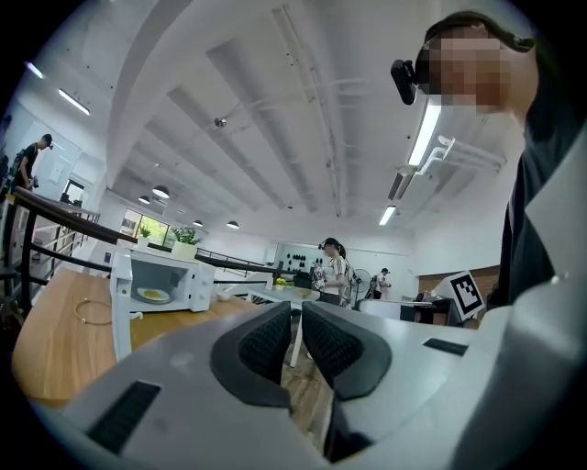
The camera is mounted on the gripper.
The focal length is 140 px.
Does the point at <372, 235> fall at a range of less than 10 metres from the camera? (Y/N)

Y.

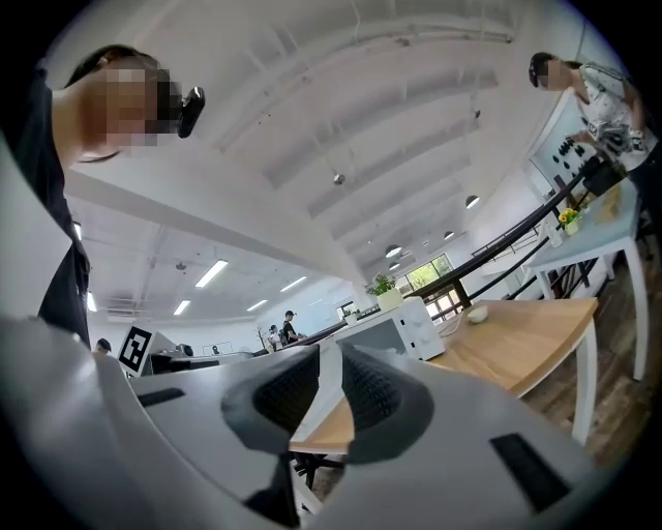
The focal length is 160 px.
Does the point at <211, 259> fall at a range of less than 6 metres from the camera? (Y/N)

Y.

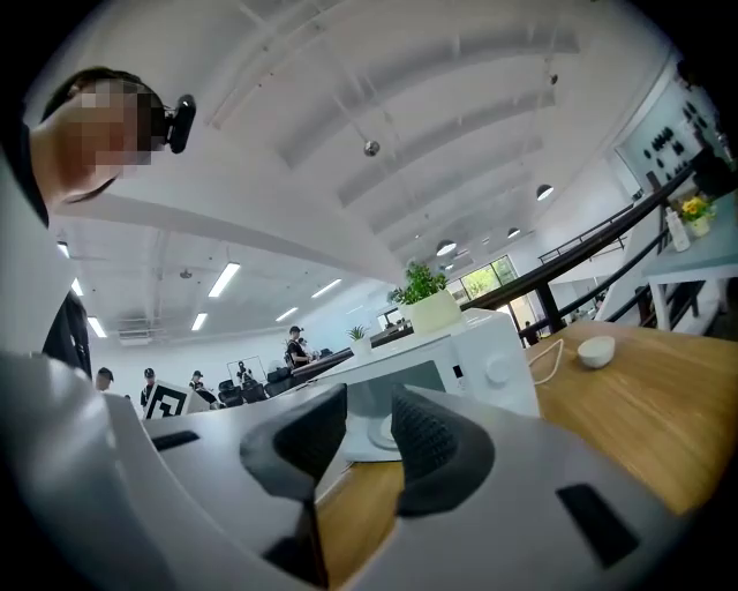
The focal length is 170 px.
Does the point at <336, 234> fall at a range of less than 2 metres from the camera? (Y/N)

N.

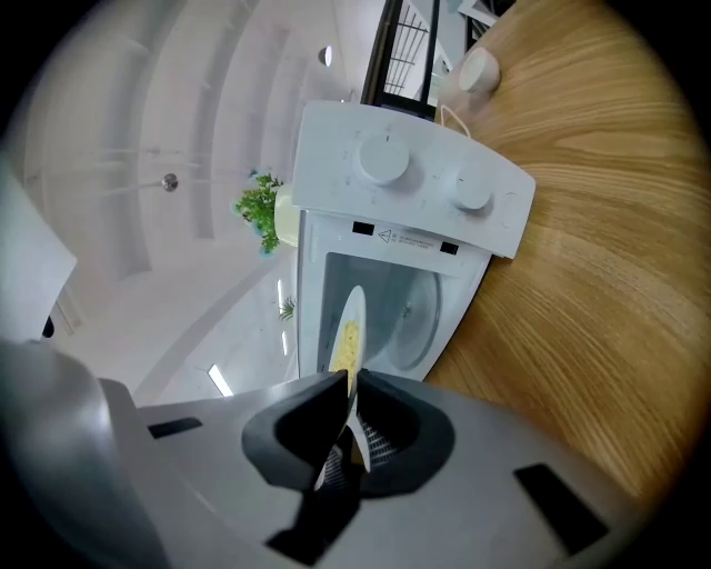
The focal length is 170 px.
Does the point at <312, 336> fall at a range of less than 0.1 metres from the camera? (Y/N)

N.

